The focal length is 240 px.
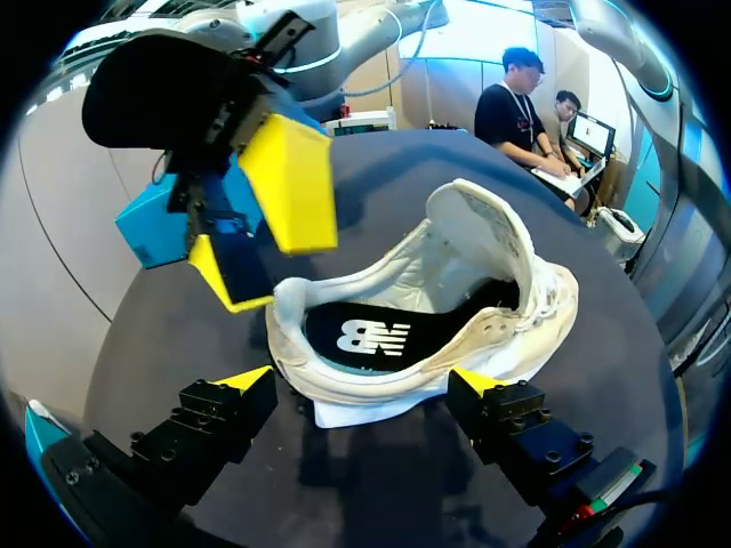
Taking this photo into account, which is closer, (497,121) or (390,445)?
(390,445)

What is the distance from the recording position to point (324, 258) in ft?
1.04

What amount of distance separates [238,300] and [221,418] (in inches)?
1.63

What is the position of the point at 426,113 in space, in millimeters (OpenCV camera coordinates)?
(567, -1479, 1723)

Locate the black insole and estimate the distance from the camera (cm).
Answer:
[371, 336], 15.6 cm

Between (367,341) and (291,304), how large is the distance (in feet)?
0.18

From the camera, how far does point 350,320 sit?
0.16 m

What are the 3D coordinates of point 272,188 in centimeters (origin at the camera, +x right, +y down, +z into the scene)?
(-2.6, -2.7, 6.4)

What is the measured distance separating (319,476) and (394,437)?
70 millimetres

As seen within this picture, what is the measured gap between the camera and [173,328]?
0.851 ft

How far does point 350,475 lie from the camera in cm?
14.3

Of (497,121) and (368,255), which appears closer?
(368,255)

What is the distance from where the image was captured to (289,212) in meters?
0.06

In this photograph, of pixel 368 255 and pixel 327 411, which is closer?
pixel 327 411

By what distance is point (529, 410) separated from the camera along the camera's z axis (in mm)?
57

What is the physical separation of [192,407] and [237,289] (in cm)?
4.5

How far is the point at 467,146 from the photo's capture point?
62.9 centimetres

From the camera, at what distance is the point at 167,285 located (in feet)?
1.06
